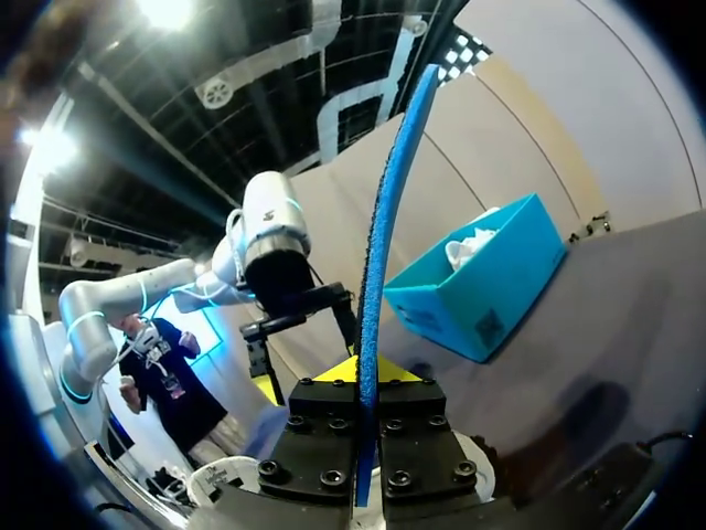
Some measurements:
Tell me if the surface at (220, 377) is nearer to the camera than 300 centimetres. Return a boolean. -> True
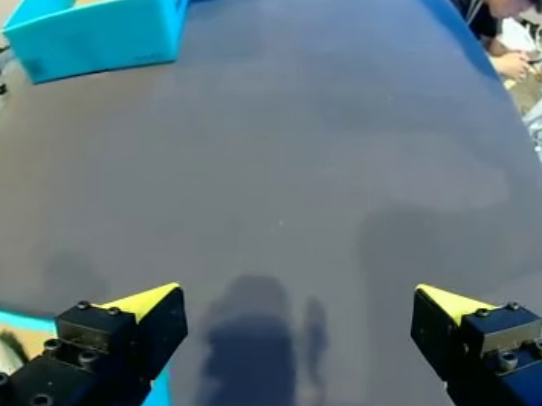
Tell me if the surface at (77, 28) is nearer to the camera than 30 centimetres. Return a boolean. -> False
